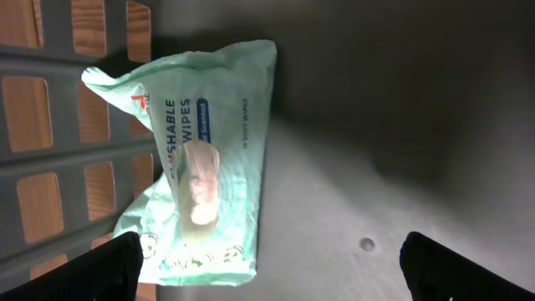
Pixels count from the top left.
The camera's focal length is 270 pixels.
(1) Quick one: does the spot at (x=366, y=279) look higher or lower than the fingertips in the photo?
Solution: The spot at (x=366, y=279) is lower in the photo.
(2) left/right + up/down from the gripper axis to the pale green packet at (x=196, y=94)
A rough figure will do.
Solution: Move 3 centimetres left and 4 centimetres up.
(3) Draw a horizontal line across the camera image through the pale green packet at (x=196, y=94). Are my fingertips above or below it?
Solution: In the camera image, the fingertips are below the pale green packet at (x=196, y=94).
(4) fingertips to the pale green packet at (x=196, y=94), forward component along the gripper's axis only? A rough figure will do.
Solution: Around 4 centimetres to go.
